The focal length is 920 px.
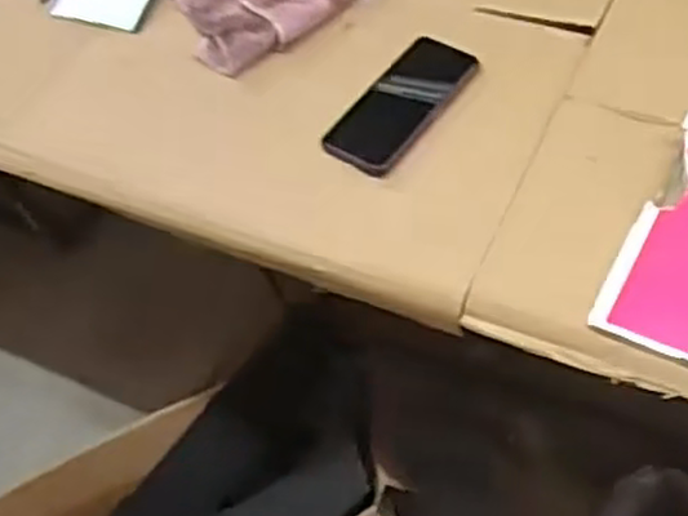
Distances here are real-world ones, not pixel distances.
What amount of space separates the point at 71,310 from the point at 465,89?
1.177 metres

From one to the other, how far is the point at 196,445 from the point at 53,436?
498mm

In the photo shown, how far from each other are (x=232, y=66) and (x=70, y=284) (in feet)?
3.343

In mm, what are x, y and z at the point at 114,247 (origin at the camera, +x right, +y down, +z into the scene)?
(-402, -20, 1830)

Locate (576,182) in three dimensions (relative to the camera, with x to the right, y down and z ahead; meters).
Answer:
(0.213, -0.070, 0.818)

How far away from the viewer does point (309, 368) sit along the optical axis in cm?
134.7

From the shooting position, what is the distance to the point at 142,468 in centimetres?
132.4

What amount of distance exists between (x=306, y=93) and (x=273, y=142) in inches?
2.45

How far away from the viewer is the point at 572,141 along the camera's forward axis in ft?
2.764

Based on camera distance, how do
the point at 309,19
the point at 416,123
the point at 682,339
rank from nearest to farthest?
the point at 682,339, the point at 416,123, the point at 309,19

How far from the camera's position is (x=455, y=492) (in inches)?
52.80

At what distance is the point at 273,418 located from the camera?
1353 mm

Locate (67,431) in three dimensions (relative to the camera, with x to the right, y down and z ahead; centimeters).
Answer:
(-46.0, 30.4, 175.0)

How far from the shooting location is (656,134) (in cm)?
81.8

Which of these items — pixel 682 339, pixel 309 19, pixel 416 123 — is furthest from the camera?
pixel 309 19

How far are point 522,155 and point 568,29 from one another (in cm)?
15.9

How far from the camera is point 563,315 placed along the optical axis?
74.3cm

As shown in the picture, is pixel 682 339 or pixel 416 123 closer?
pixel 682 339

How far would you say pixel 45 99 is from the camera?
1.036m

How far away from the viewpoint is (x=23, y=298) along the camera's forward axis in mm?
1946

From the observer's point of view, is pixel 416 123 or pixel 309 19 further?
pixel 309 19

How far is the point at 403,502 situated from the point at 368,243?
591mm
